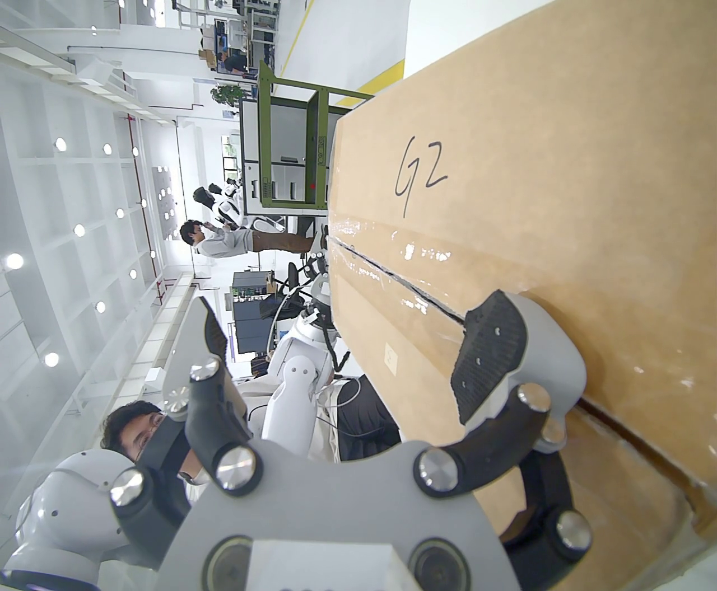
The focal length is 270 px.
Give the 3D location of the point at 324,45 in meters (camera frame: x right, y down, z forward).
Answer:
(-0.193, -2.455, 2.586)

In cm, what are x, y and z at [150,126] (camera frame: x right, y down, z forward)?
(-437.5, -364.4, 585.7)

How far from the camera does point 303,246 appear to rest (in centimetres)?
286.2

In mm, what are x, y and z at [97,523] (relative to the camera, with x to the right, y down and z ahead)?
(-268, 259, 263)

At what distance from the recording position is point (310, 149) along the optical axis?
5.530ft

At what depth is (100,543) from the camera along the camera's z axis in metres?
0.26

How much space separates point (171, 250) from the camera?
22.085 ft

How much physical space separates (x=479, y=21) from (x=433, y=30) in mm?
94

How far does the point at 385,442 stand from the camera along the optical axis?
87.1 cm

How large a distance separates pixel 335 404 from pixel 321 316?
25.97 inches

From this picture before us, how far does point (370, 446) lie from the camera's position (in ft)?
2.84

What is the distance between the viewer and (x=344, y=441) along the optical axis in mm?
923

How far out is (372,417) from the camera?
0.84 meters

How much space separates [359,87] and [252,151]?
1.01 m

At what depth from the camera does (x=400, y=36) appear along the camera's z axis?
143.6 cm
